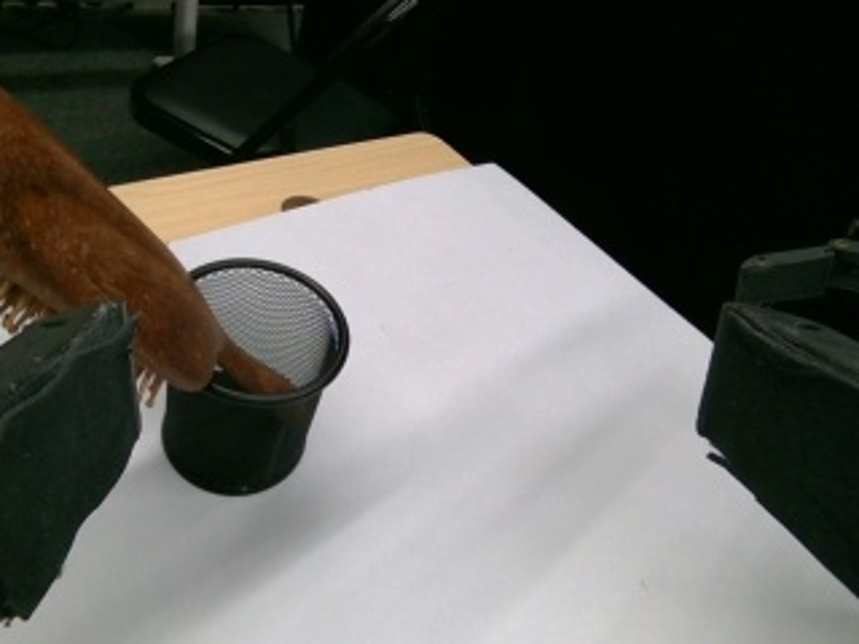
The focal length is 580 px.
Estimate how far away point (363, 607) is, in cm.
30.0
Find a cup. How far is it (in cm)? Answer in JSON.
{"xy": [237, 433], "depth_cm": 27.3}
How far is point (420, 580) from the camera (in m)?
0.32
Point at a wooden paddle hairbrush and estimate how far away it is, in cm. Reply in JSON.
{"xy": [46, 248], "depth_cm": 16.1}
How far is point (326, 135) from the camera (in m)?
0.99
